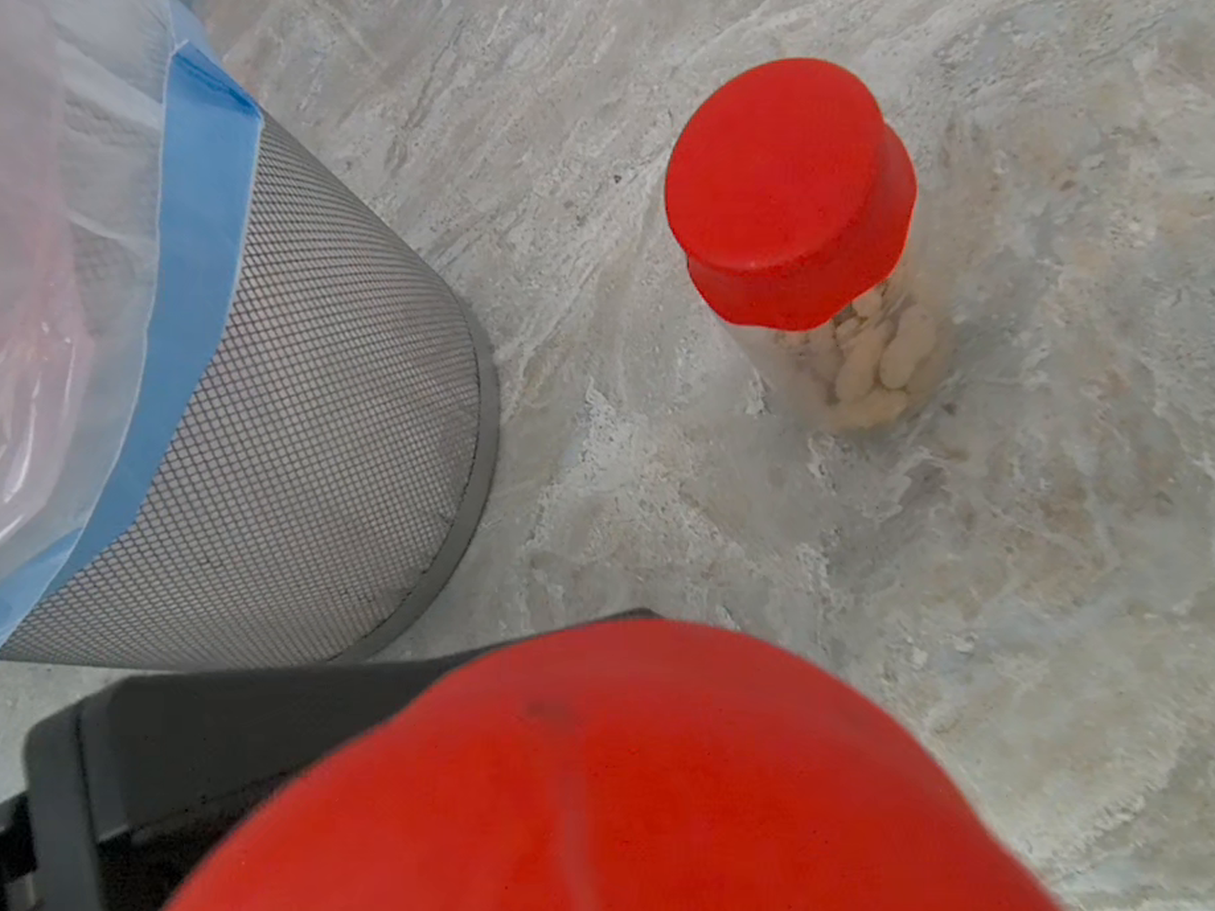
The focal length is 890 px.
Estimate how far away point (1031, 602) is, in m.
0.311
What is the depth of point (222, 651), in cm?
36.7
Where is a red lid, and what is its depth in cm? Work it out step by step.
Position in the image: (787, 164)
Edge pixels: (720, 88), (851, 299)
Apparent span = √((851 − 720)² + (299 − 88)²) = 248 px
Physical span ≈ 7.2 cm
Depth = focal length × physical span / apparent span = 890 × 7.2 / 248 = 25.8 cm
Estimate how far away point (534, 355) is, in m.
0.441
